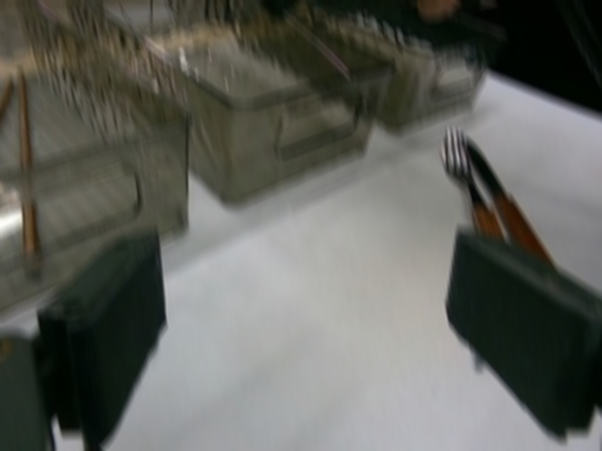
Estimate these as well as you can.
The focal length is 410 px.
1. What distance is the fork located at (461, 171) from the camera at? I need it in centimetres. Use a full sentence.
The fork located at (461, 171) is at a depth of 35.2 cm.
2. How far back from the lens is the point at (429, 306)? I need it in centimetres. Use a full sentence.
From the lens, the point at (429, 306) is about 24.1 cm away.
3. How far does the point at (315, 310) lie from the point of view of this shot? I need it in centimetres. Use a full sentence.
As far as I can tell, the point at (315, 310) is 22.5 cm from the camera.
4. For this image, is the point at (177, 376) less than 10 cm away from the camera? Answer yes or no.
no
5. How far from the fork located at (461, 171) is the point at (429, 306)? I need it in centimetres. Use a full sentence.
A string stretched from the point at (429, 306) to the fork located at (461, 171) would measure 15.7 cm.
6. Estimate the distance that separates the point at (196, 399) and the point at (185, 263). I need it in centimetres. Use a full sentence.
The point at (196, 399) and the point at (185, 263) are 8.1 cm apart.
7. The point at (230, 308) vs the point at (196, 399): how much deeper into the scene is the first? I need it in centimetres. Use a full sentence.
With the point at (196, 399) set to zero depth, the point at (230, 308) sits at 3.8 cm.
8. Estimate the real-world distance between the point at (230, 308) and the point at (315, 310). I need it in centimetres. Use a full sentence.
The actual distance between the point at (230, 308) and the point at (315, 310) is close to 4.6 cm.
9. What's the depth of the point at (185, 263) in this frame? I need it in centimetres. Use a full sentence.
The z-distance from the camera to the point at (185, 263) is 23.4 cm.
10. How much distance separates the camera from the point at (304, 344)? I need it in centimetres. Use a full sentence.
The point at (304, 344) is at a depth of 20.8 cm.
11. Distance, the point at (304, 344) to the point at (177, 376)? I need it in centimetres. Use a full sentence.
Measured in 3D, the distance from the point at (304, 344) to the point at (177, 376) is 6.3 cm.
